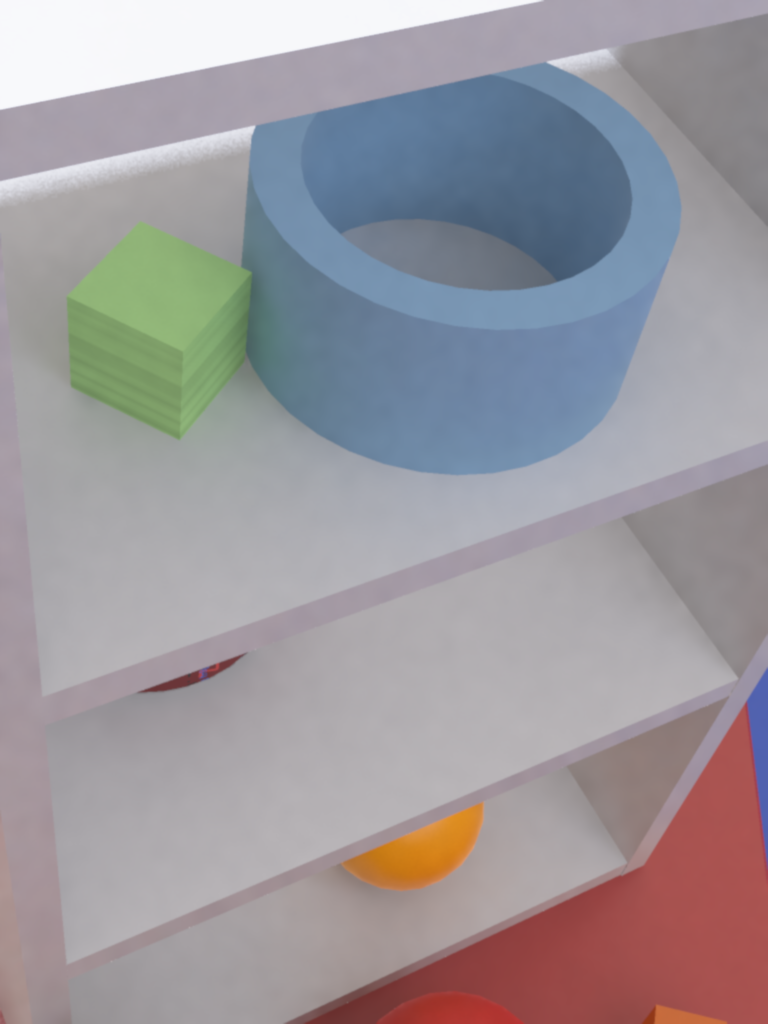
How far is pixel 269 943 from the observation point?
1.878 ft

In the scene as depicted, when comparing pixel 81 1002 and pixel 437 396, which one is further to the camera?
pixel 81 1002

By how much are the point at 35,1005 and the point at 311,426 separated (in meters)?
0.191

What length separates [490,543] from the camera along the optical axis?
0.342m

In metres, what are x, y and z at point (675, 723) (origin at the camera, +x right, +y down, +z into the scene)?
(0.105, 0.076, 0.546)

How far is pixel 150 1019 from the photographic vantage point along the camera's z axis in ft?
1.802

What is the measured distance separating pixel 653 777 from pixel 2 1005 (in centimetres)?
25.1

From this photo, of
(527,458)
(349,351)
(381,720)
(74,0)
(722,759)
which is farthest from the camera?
(722,759)

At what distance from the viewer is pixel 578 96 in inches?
14.38

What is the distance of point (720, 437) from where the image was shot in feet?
1.210

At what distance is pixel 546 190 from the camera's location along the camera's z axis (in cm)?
38.2

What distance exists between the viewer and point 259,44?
20.5 centimetres

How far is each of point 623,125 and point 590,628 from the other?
19.5 centimetres

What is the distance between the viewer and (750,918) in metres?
0.617

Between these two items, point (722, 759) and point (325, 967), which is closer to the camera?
point (325, 967)

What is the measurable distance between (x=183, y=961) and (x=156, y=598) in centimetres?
28.8

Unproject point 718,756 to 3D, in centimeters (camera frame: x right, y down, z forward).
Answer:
(14.6, 10.7, 66.2)

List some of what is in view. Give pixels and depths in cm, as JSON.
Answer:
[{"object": "block", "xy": [158, 329], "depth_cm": 32.6}]
